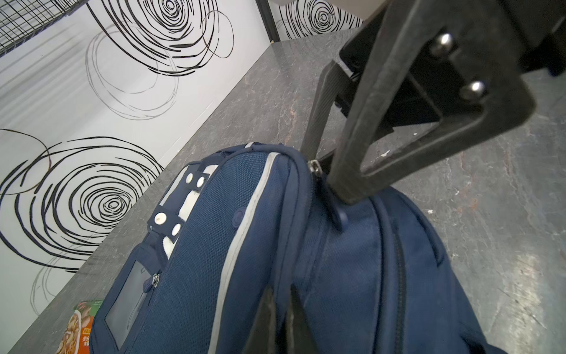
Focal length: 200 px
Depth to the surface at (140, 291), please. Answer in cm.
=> 25.5 centimetres
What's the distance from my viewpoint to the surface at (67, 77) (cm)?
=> 41.3 centimetres
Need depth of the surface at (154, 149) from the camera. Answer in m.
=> 0.564 metres
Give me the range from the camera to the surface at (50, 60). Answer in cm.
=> 39.1 centimetres
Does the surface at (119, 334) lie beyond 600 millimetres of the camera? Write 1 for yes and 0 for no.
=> 0
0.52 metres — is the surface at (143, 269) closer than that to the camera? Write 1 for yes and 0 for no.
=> 1
